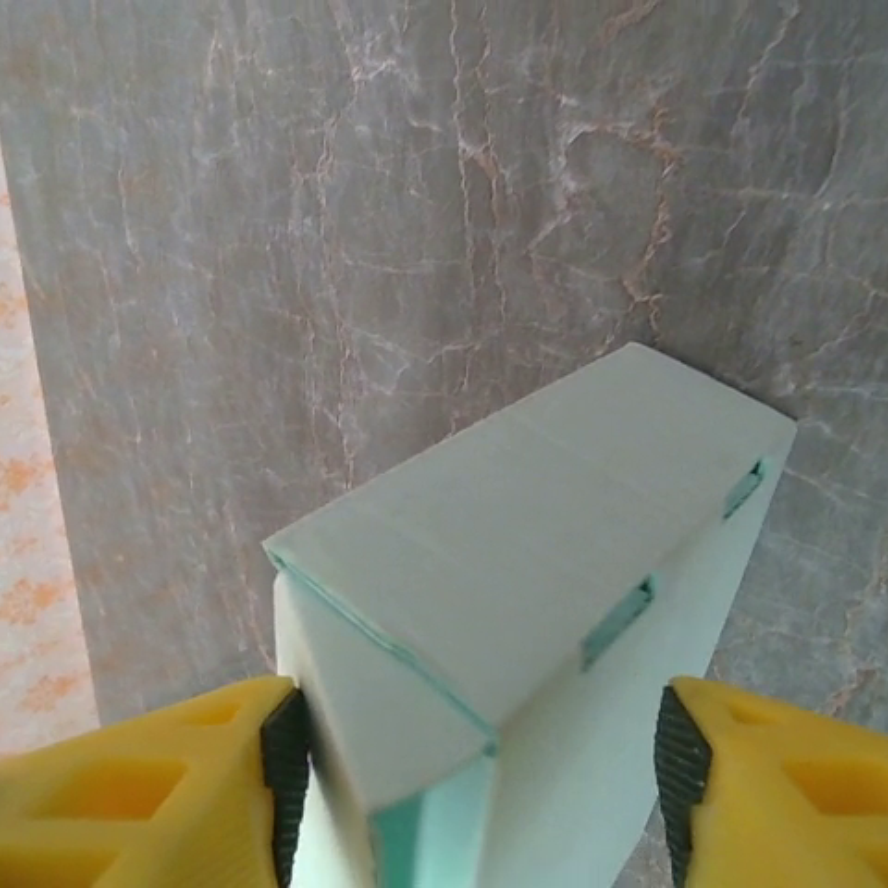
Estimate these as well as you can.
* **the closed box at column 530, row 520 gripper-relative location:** 7 mm to the right, then 14 mm up, then 23 mm forward
